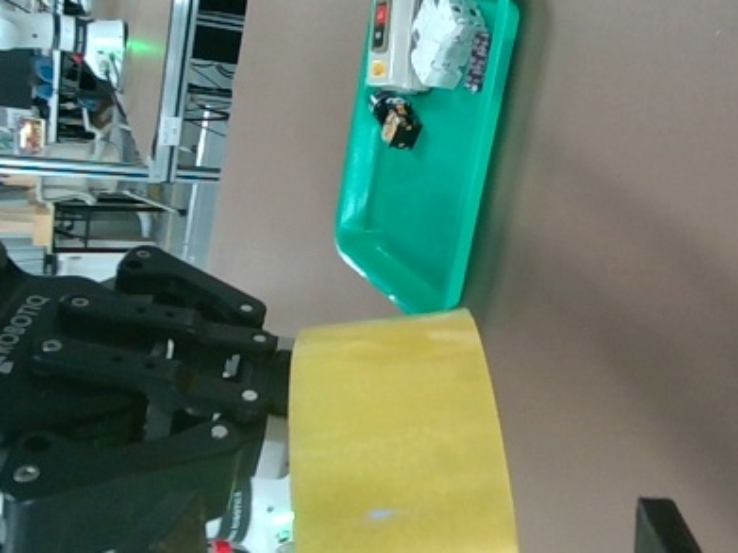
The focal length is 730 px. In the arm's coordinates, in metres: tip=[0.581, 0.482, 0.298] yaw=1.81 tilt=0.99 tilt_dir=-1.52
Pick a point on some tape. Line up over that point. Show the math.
Tape: at (406, 501)
Spot straight below the gripper: (428, 514)
Offset right in the image ≈ 0.008 m (as if seen from straight overhead; perspective puts the point's pixel left of the landing spot)
Offset up in the image ≈ 0.006 m
Image right, in the arm's axes = (cos(yaw), sin(yaw)) = (cos(1.81), sin(1.81)) = (-0.237, 0.972)
Image up, in the arm's axes = (-sin(yaw), cos(yaw)) = (-0.972, -0.237)
Move = offset right × image right + offset up × image up = 0.008 × (-0.237, 0.972) + 0.006 × (-0.972, -0.237) = (-0.008, 0.006) m
Target = tip + move = (0.581, 0.482) + (-0.008, 0.006) = (0.573, 0.488) m
Distance to move = √((-0.008)² + 0.006²) = 0.010 m
Lined up to begin with (within 0.02 m)? 0.010 < 0.02, so yes
